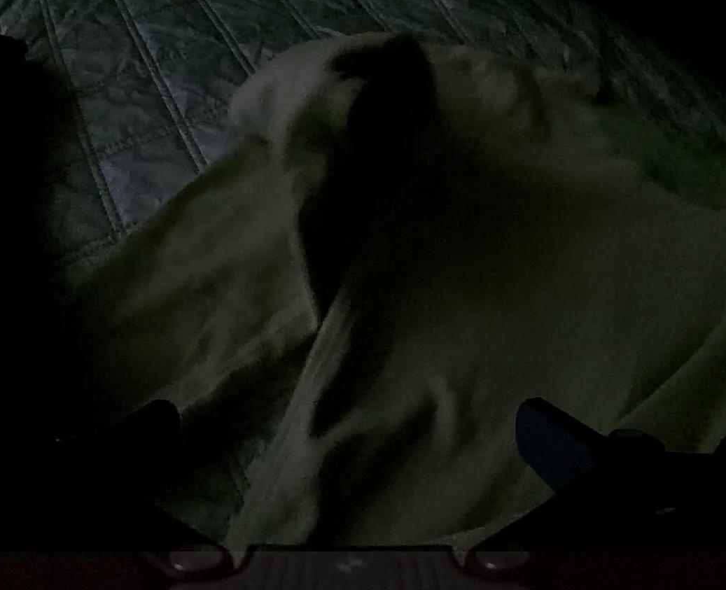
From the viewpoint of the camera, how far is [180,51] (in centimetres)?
25.9

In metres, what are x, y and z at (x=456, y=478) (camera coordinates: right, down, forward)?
(0.039, 0.077, 0.202)

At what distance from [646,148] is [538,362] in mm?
188

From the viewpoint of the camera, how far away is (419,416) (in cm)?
20.8

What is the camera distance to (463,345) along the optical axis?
0.23m

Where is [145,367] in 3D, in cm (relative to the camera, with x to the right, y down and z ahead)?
(-9.0, 3.1, 19.7)

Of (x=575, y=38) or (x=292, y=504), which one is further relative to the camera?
(x=575, y=38)

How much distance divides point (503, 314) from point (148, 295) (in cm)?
16.2

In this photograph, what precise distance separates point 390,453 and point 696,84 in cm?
40.4

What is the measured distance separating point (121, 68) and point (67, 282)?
13.2 centimetres

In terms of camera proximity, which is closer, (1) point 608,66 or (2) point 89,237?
(2) point 89,237

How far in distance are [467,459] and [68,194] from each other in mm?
223

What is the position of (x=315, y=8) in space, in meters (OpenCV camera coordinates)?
(-0.030, -0.183, 0.289)

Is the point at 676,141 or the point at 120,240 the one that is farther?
the point at 676,141

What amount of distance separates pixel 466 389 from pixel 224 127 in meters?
0.18

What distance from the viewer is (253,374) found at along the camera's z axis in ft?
0.67

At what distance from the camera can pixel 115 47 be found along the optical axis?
0.827 feet

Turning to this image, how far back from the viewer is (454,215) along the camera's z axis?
250 mm

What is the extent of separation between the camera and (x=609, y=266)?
259mm

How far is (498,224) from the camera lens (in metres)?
0.25

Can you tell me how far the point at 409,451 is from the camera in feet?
0.67
